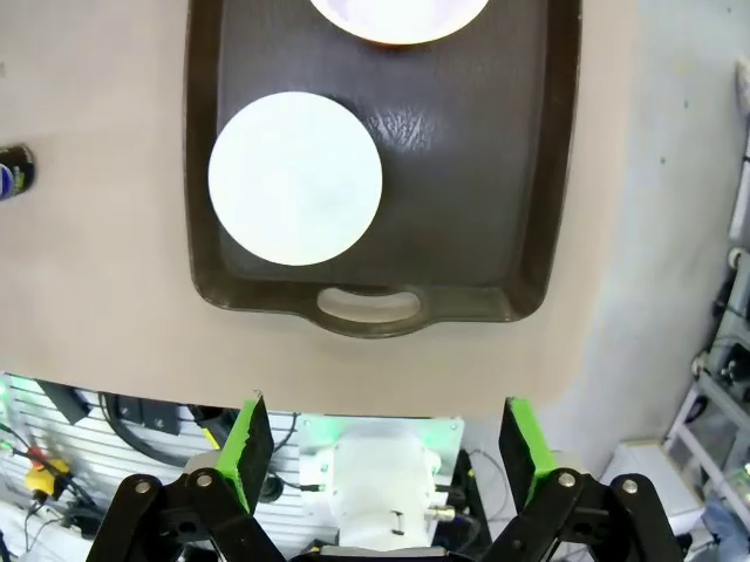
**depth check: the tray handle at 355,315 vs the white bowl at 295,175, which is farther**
the tray handle

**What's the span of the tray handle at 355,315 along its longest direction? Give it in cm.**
roughly 9.5 cm

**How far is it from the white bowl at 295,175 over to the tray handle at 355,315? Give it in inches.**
roughly 5.4 in

